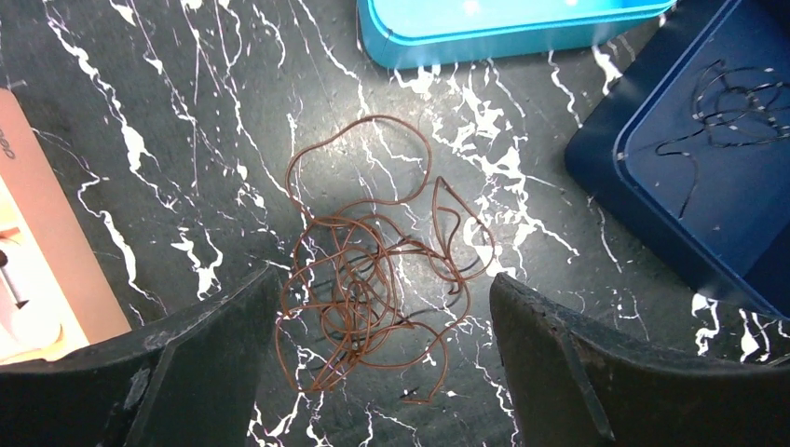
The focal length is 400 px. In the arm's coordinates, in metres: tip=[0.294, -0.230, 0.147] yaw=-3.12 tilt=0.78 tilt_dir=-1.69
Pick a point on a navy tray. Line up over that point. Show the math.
Navy tray: at (736, 225)
Going straight down, the gripper lands at: (358, 233)
Offset right in the picture ≈ 0.293 m
Offset up in the picture ≈ 0.002 m
Picture right, in the arm's axes = (cos(yaw), sin(yaw)) = (cos(-3.12), sin(-3.12)) = (-1.000, -0.022)
Picture up, in the arm's axes = (-sin(yaw), cos(yaw)) = (0.022, -1.000)
Move = offset right × picture right + offset up × picture up = 0.293 × (-1.000, -0.022) + 0.002 × (0.022, -1.000) = (-0.293, -0.008) m
Goal = tip + move = (0.294, -0.230) + (-0.293, -0.008) = (0.001, -0.238) m
Distance to move = √((-0.293)² + (-0.008)²) = 0.293 m
Lined up before the move (within 0.02 m)? 0.293 ≥ 0.02, so no
